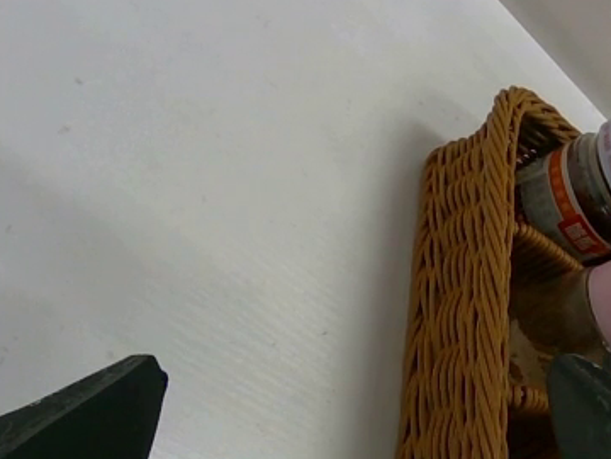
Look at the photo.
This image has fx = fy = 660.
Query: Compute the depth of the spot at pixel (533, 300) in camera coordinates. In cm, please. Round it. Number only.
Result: 31
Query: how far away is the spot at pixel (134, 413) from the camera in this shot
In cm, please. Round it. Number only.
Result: 13
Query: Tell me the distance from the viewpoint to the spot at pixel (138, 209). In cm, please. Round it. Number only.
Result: 26
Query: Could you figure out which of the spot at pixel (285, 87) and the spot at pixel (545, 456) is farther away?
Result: spot at pixel (285, 87)
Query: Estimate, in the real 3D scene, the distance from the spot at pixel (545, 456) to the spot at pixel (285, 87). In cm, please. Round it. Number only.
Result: 22
